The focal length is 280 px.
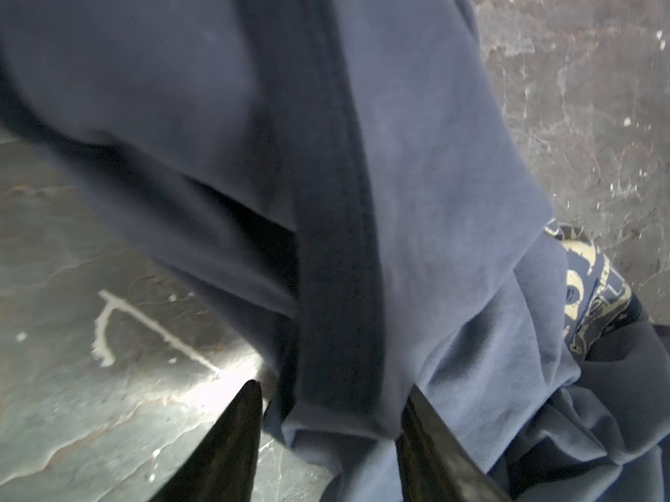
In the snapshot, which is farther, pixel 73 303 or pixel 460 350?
pixel 460 350

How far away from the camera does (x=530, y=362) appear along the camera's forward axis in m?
0.14

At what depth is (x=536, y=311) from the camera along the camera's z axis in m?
0.15

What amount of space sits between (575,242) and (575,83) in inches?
3.45

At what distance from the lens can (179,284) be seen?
4.02 inches

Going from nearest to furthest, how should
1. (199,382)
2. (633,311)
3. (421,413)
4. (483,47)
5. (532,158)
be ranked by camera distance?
(421,413)
(199,382)
(483,47)
(532,158)
(633,311)

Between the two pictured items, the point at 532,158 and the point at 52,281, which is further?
the point at 532,158

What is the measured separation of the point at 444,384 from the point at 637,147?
8.39 inches

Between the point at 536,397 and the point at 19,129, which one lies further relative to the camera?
the point at 536,397

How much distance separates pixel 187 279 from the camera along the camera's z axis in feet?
0.33

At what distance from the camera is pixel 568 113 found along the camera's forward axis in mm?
165

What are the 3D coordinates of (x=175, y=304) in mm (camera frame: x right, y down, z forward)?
(-59, 18, 102)

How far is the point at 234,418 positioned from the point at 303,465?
8.1 centimetres

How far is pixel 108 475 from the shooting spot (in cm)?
10.3

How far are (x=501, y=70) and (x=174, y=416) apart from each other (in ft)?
0.68

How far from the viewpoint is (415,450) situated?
0.08 metres

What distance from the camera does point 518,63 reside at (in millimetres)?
145

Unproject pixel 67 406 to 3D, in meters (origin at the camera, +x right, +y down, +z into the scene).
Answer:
(-0.092, 0.050, 0.095)

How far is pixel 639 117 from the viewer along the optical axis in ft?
0.63

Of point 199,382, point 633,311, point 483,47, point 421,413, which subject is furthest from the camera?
point 633,311

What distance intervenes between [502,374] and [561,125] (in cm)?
13.6

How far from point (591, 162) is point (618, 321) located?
0.11 m

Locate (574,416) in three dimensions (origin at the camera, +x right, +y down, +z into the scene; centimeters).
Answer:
(13.3, 8.6, 16.3)
